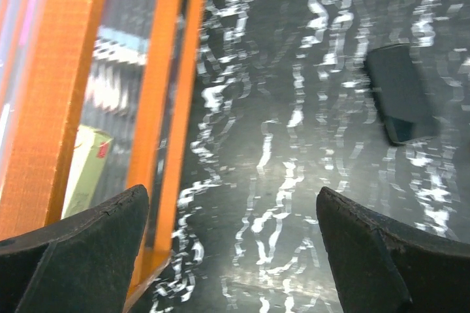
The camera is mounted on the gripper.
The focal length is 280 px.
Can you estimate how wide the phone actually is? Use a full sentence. The phone is approximately 7.7 centimeters in width.
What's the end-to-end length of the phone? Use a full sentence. Along its longest axis, the phone measures 15.0 centimeters.
